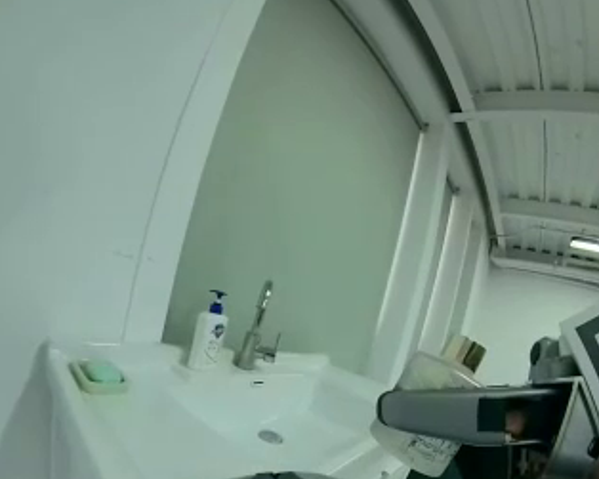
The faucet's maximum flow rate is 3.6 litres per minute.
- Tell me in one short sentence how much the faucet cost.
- I can't tell the faucet's price from a photo.
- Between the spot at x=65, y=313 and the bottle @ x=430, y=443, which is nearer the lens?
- The bottle @ x=430, y=443
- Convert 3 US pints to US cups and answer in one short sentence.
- 3 US pints is equal to 6 US cups.
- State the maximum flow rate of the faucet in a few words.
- 3.6 litres per minute
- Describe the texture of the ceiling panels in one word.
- Ribbed
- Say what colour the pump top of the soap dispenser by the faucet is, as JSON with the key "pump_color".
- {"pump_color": "blue"}
